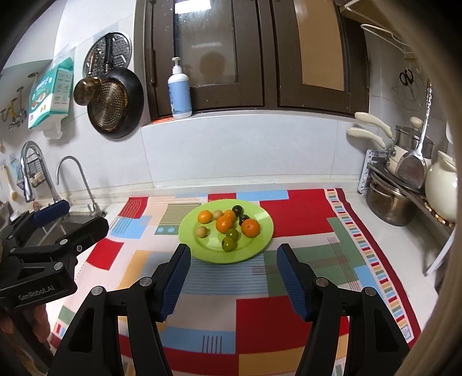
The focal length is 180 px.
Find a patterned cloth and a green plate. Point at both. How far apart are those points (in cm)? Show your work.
Patterned cloth: at (233, 321), depth ≈ 23.0 cm
Green plate: at (207, 248), depth ≈ 36.4 cm
Difference in the image plane ≈ 10.2 cm
Depth difference = 36.4 - 23.0 = 13.4 cm
Total distance = √(difference in the image plane² + depth difference²) = √(10.2² + 13.4²) = 16.8 cm
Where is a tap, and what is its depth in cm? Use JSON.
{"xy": [97, 209], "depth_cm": 48.4}
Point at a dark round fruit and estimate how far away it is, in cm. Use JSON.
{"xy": [238, 209], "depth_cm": 44.3}
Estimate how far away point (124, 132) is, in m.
0.43
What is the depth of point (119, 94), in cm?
34.3
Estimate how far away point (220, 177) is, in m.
0.53
